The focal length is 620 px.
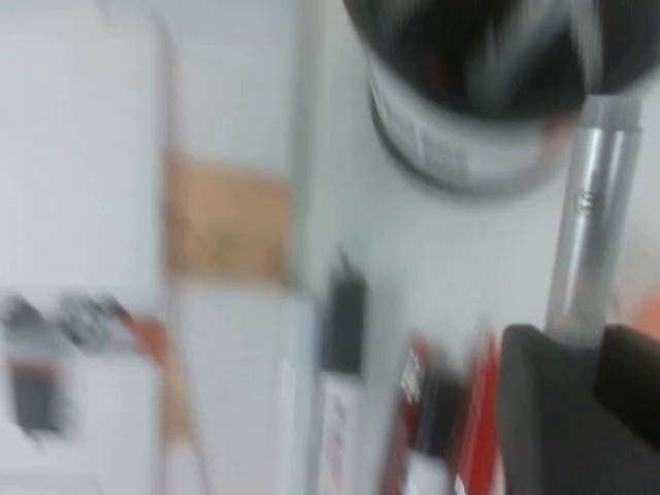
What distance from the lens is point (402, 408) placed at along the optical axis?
26.4cm

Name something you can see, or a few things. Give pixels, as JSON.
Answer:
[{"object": "pen", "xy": [589, 212]}]

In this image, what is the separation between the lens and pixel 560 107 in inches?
7.16

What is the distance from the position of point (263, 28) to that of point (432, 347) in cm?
16.7

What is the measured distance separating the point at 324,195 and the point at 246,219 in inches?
1.47

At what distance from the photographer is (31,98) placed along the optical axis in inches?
12.05

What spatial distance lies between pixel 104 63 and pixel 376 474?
22.8 cm

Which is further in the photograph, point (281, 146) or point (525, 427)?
point (281, 146)

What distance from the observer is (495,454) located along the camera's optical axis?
0.829 ft

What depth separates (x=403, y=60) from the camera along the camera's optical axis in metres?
0.19

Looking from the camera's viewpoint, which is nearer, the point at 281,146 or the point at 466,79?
the point at 466,79

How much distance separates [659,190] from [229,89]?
0.641 feet

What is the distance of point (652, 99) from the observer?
0.889 feet

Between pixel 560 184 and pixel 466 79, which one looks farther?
pixel 560 184

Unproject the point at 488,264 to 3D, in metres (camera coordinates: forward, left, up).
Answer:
(0.270, -0.072, -0.004)

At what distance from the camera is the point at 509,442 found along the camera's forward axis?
10.3cm

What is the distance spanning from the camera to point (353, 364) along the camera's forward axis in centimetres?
26.6

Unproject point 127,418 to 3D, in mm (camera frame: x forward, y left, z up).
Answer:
(279, 86, -73)
